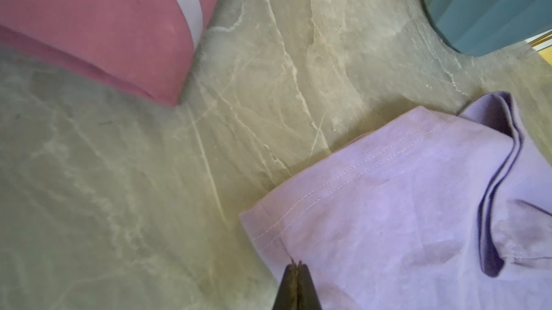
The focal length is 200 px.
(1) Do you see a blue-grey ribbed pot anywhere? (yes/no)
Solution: Yes
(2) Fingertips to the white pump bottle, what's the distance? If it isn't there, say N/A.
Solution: N/A
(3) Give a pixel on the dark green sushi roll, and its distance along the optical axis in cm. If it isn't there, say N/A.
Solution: N/A
